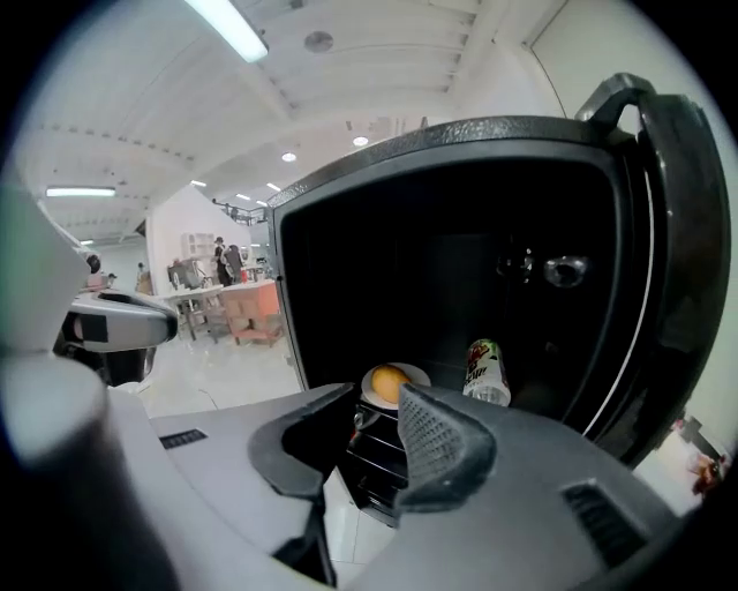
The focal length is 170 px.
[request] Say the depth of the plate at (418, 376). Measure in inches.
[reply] The plate at (418, 376) sits about 15.7 inches away.
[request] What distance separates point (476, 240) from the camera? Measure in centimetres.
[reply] 36.3 centimetres or so.
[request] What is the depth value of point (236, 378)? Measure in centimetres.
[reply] Approximately 149.0 centimetres.
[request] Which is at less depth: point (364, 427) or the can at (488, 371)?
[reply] the can at (488, 371)
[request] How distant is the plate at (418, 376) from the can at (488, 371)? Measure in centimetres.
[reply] About 16.7 centimetres apart.
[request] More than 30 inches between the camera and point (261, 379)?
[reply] yep
